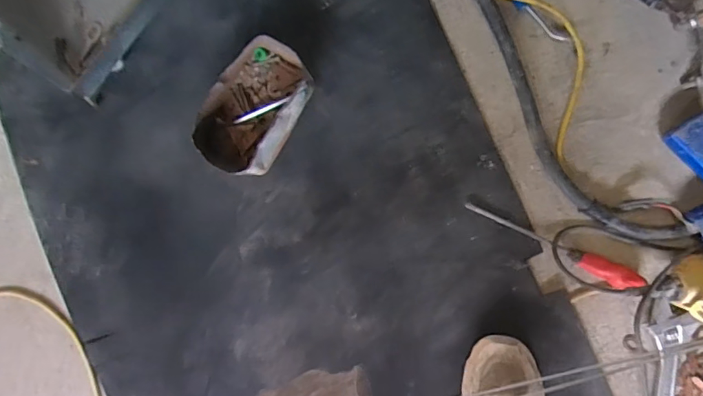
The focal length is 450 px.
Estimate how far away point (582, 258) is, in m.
0.622
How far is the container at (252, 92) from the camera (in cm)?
63.9
